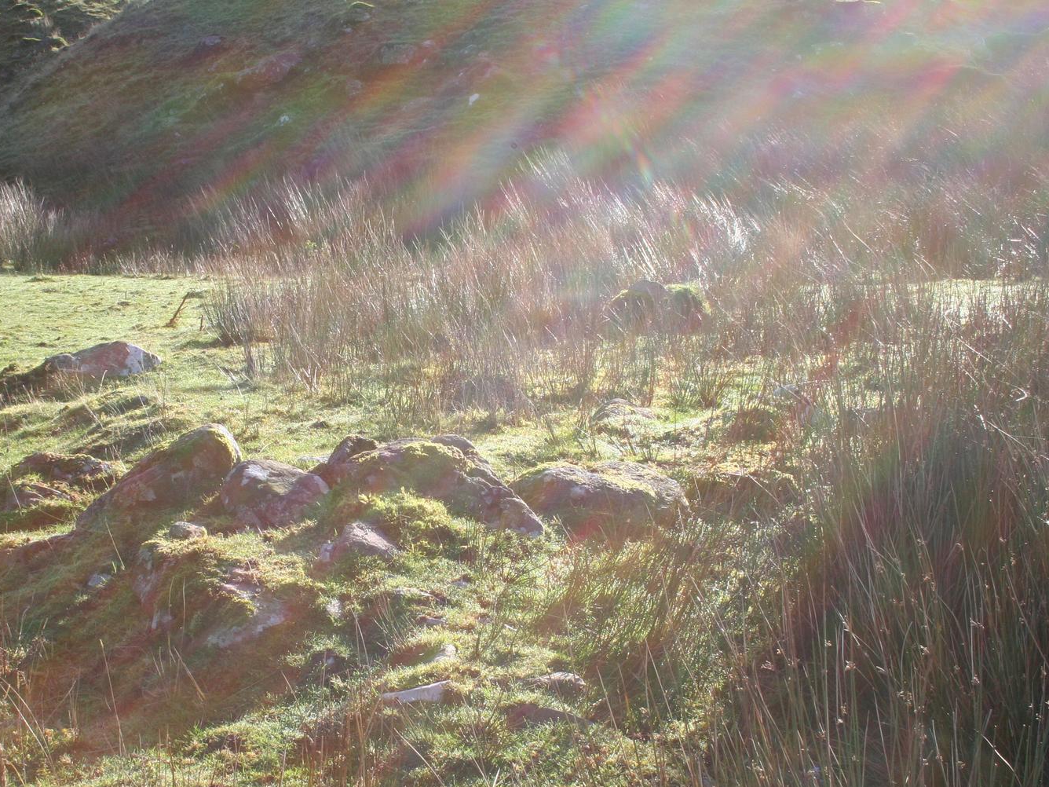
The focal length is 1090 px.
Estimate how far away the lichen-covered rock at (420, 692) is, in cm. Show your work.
Endpoints: (380, 696), (459, 692)
Actual size ≈ 20.7 cm
Size in pixels = √((459 - 380)² + (696 - 692)²) = 79 px
Depth = focal length × actual size / size in pixels = 1090 × 20.7 / 79 = 285.6 cm
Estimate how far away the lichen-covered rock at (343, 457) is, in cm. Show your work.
Endpoints: (327, 486), (376, 440)
Actual size ≈ 25.7 cm
Size in pixels = √((376 - 327)² + (486 - 440)²) = 67 px
Depth = focal length × actual size / size in pixels = 1090 × 25.7 / 67 = 418.1 cm
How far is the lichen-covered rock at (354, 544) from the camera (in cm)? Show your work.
Endpoints: (318, 555), (398, 548)
Actual size ≈ 26.7 cm
Size in pixels = √((398 - 318)² + (555 - 548)²) = 80 px
Depth = focal length × actual size / size in pixels = 1090 × 26.7 / 80 = 363.8 cm
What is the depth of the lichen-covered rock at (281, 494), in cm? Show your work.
Endpoints: (223, 484), (317, 503)
Actual size ≈ 35.9 cm
Size in pixels = √((317 - 223)² + (503 - 484)²) = 96 px
Depth = focal length × actual size / size in pixels = 1090 × 35.9 / 96 = 407.6 cm
